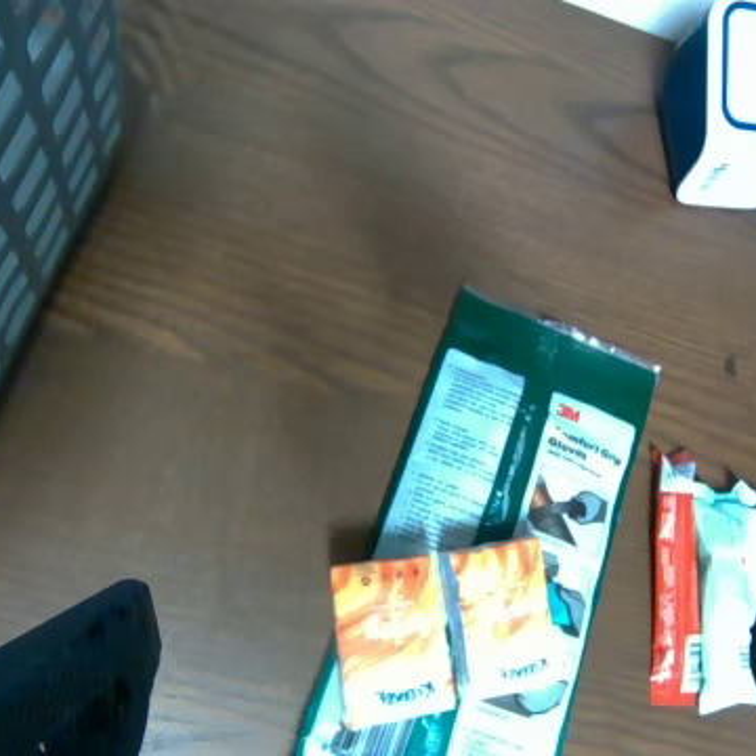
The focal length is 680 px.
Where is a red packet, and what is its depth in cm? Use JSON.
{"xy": [677, 652], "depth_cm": 39.6}
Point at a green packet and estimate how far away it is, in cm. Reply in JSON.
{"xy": [513, 469], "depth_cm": 40.2}
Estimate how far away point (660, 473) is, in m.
0.433
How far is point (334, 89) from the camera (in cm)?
45.4
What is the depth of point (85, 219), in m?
0.373
